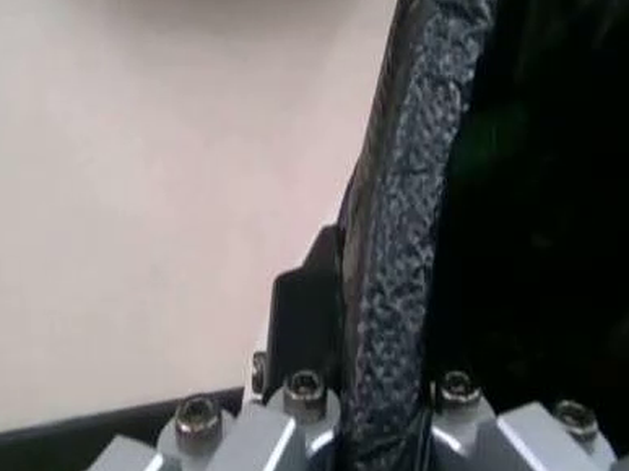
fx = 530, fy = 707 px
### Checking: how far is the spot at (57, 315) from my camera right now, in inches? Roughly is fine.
The camera is 19 inches from the spot at (57, 315).

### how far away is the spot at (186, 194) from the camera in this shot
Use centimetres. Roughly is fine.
The spot at (186, 194) sits about 50 centimetres away.

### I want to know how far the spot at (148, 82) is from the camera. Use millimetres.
The camera is 450 millimetres from the spot at (148, 82).

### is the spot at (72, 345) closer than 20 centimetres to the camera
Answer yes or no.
No.

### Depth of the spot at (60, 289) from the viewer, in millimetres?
Close to 473 millimetres.

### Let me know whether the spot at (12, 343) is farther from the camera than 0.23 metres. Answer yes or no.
Yes.

